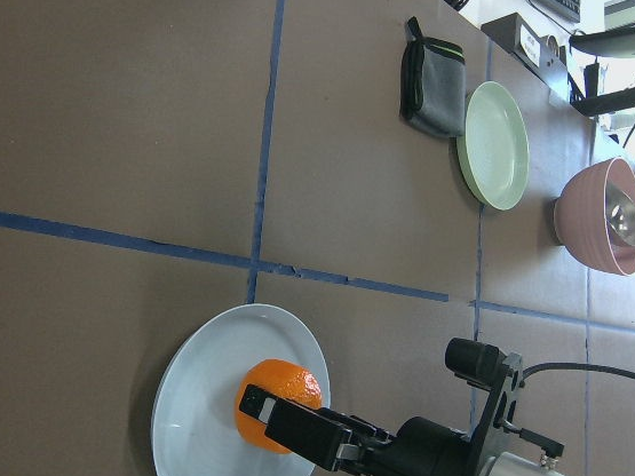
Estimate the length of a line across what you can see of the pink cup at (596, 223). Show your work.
Actual size ≈ 17.6 cm
Edges: (596, 270), (598, 164)
Size in pixels = √((598 - 596)² + (270 - 164)²) = 106 px
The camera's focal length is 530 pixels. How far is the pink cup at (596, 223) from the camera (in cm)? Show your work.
Depth = focal length × actual size / size in pixels = 530 × 17.6 / 106 = 88.0 cm
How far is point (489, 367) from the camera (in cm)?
36.6
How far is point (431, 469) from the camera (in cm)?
35.9
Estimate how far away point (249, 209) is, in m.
0.491
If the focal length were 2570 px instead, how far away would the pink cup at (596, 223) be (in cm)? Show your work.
Depth = focal length × actual size / size in pixels = 2570 × 17.6 / 106 = 426.7 cm
